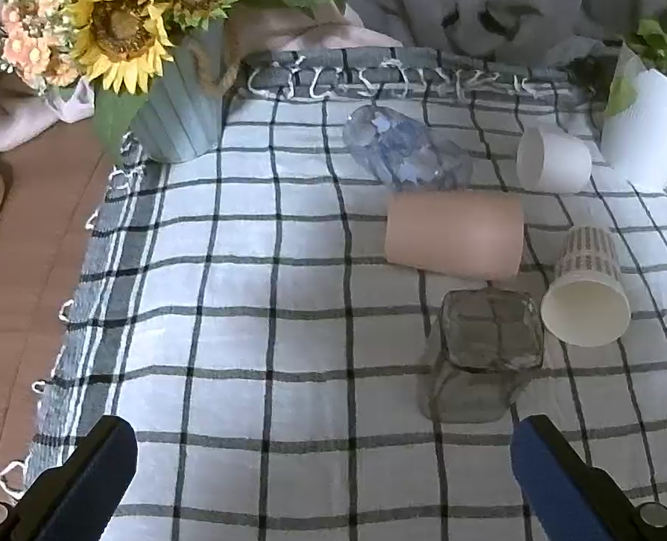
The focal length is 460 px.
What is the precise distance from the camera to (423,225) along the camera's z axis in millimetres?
347

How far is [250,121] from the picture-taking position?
0.523 m

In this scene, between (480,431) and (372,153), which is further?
(372,153)

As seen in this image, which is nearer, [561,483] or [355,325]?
[561,483]

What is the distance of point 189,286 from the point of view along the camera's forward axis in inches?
14.76

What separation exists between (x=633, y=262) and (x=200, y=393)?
0.420 metres

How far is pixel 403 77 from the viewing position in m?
0.538

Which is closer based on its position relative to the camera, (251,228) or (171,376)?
(171,376)

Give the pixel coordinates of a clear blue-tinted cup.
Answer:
[405,147]

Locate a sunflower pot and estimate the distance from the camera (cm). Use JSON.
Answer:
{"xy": [178, 113], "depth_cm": 42.7}

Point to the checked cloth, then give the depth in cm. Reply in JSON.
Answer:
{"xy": [255, 350], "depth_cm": 34.1}

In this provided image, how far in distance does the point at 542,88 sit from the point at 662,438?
1.543 feet

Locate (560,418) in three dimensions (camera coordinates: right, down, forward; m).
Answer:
(0.171, 0.110, 0.301)

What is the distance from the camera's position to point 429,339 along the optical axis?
1.134ft

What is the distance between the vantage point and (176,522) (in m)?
0.260

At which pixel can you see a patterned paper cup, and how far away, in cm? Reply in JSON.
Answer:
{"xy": [586, 286], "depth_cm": 30.3}

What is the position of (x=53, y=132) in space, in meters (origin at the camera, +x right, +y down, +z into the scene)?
(-0.407, -0.207, 0.556)

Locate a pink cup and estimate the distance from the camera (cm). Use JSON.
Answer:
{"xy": [451, 236], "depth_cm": 34.2}

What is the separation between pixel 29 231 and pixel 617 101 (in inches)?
25.50

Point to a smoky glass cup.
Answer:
[482,354]

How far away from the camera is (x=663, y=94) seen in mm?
357

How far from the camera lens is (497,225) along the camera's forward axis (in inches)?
12.99

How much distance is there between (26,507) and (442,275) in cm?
35.4
